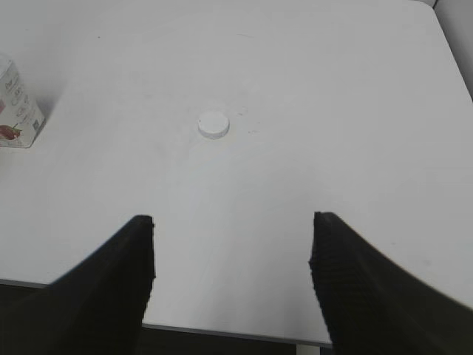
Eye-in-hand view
Q: Find: distance between gripper tips and the cap seen at (213, 124). Answer in a sentence.
A: It's 351 millimeters.
Q: how far till the fingertips are even with the bottle seen at (16, 106)
Tell me briefly.
A: The bottle seen at (16, 106): 291 millimeters.
Q: How far is the bottle seen at (16, 106) displaced sideways from the gripper fingers? Reply in plain English.
A: 230 millimeters left to line up with the bottle seen at (16, 106).
